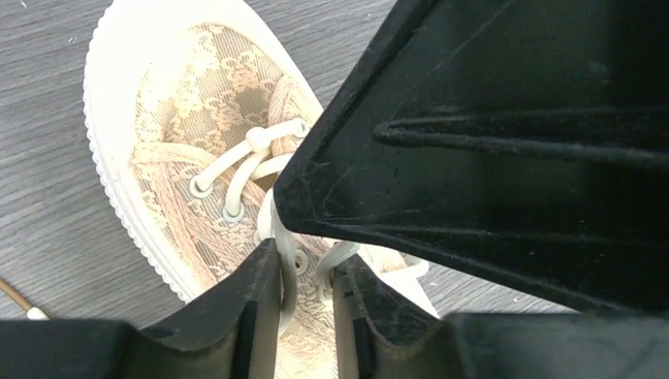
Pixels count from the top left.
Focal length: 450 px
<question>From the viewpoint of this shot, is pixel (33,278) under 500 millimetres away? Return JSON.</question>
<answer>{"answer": true}</answer>
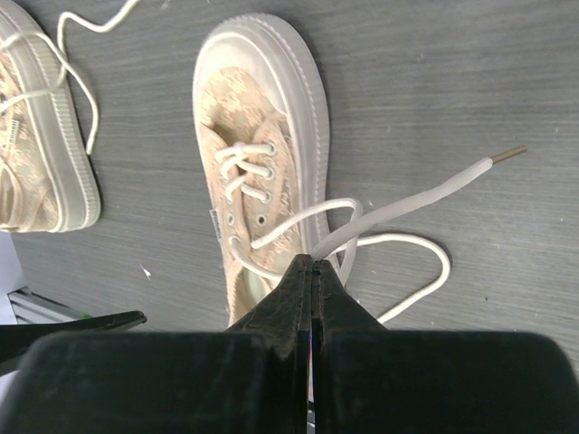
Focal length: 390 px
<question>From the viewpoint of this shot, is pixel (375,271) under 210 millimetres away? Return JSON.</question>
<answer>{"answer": false}</answer>
